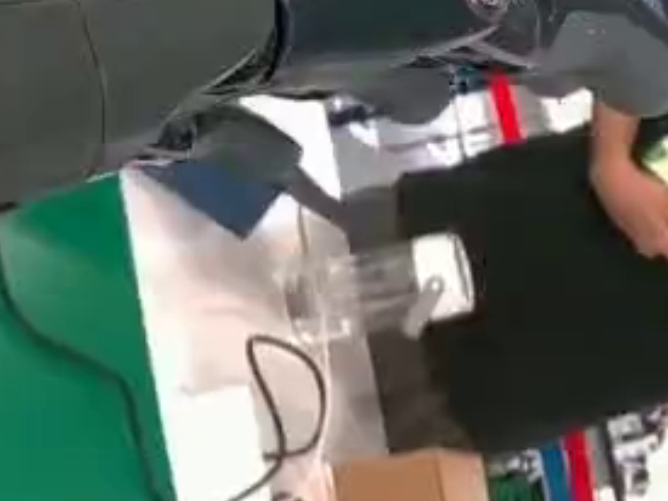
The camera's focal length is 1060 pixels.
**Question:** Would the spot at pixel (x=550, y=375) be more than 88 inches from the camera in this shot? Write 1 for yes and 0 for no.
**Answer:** 0

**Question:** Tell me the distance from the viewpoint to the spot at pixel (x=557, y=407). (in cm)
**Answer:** 123.1 centimeters

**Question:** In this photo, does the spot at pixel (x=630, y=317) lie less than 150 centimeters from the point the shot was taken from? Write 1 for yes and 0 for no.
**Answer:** 1

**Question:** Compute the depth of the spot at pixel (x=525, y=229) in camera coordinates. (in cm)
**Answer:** 121.6 centimeters

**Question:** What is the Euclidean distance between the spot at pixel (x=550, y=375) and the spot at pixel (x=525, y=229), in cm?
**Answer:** 17.2 centimeters

